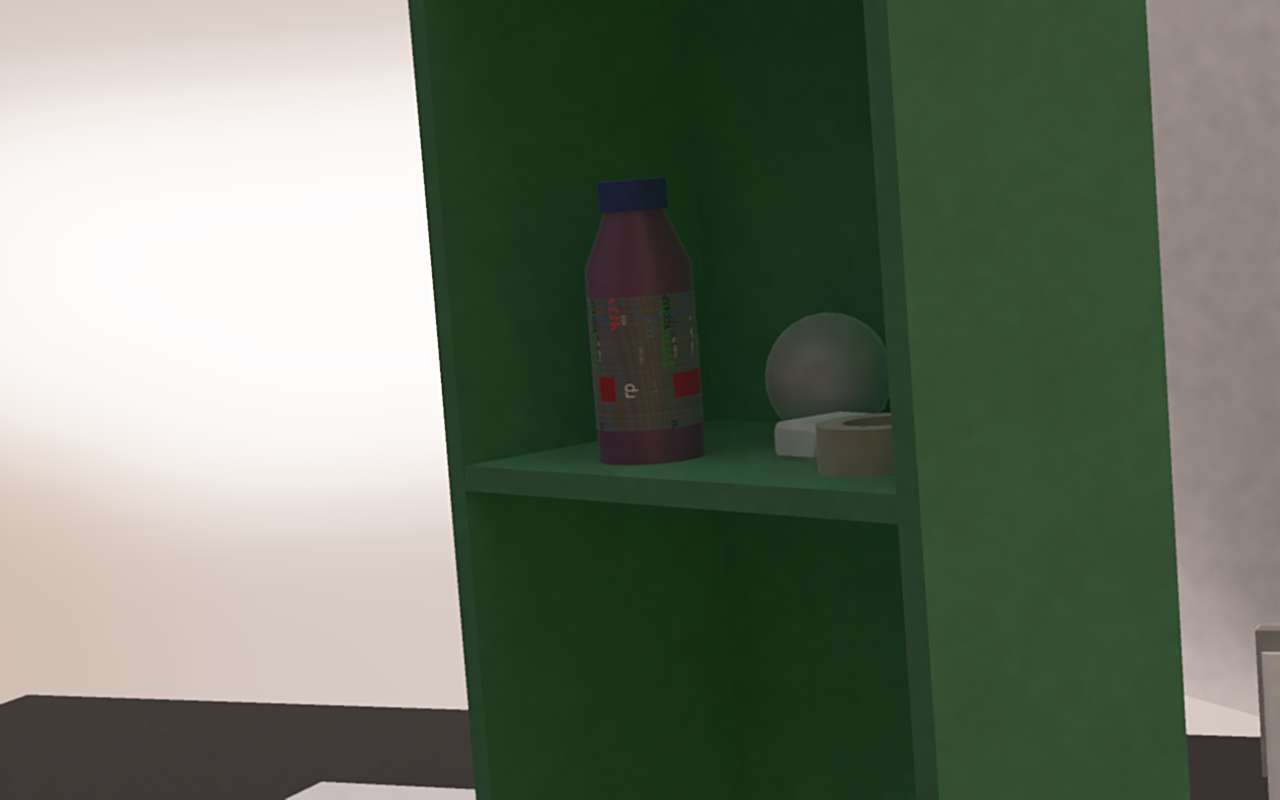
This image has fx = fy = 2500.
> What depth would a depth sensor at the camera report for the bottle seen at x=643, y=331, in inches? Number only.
42.4
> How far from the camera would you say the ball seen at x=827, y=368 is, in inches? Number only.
42.9
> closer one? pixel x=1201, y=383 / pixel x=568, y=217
pixel x=568, y=217
